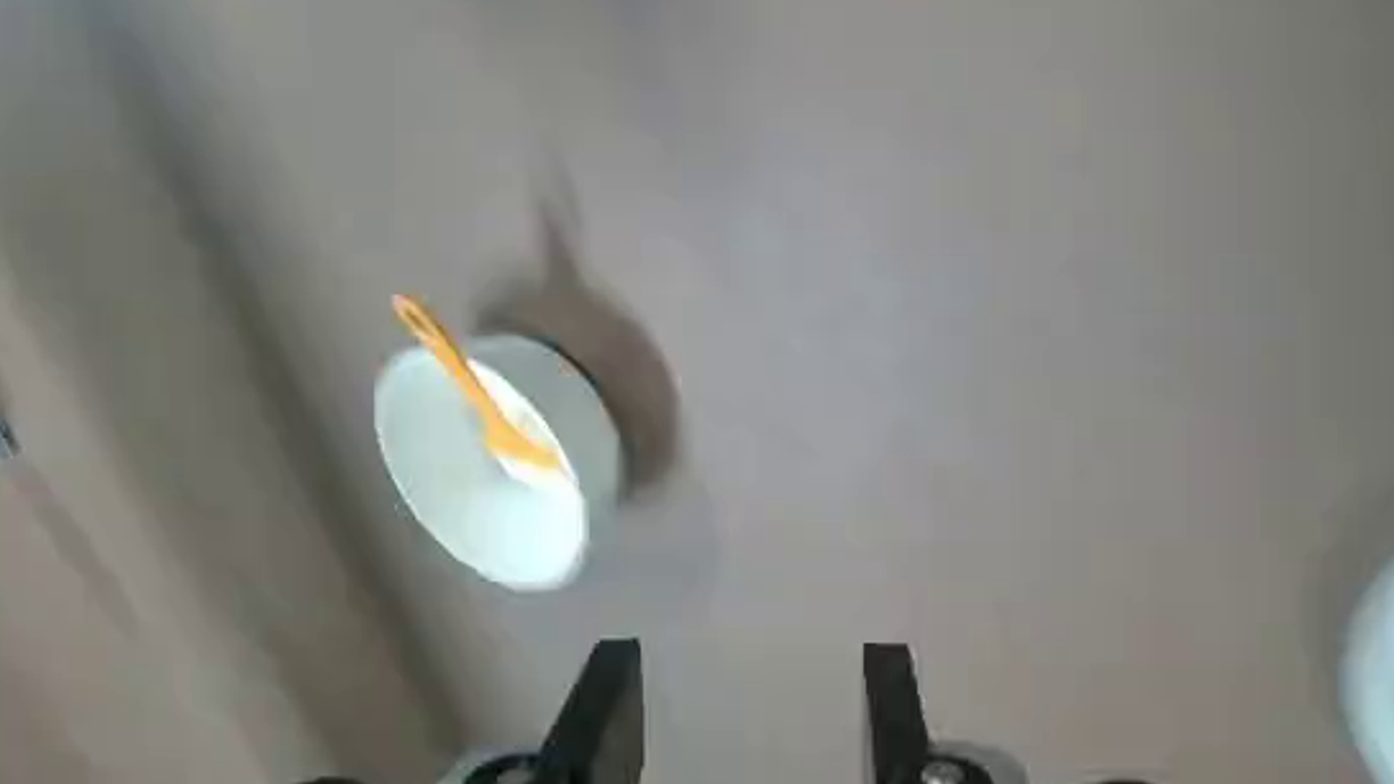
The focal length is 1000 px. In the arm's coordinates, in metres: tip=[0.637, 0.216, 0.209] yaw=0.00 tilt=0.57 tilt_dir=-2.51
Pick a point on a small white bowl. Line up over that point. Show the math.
Small white bowl: at (511, 521)
Spot straight below the gripper: (1073, 265)
Error right in the image ≈ -0.247 m
Error up in the image ≈ -0.164 m
Image right, in the arm's axes = (cos(yaw), sin(yaw)) = (cos(0.00), sin(0.00)) = (1.000, 0.000)
Image up, in the arm's axes = (-sin(yaw), cos(yaw)) = (0.000, 1.000)
Move = error right × image right + error up × image up = -0.247 × (1.000, 0.000) + (-0.164) × (0.000, 1.000) = (-0.247, -0.164) m
Goal = tip + move = (0.637, 0.216) + (-0.247, -0.164) = (0.390, 0.052) m
Length of the move = √((-0.247)² + (-0.164)²) = 0.296 m
Lined up before the move (within 0.02 m)? 0.296 ≥ 0.02, so no
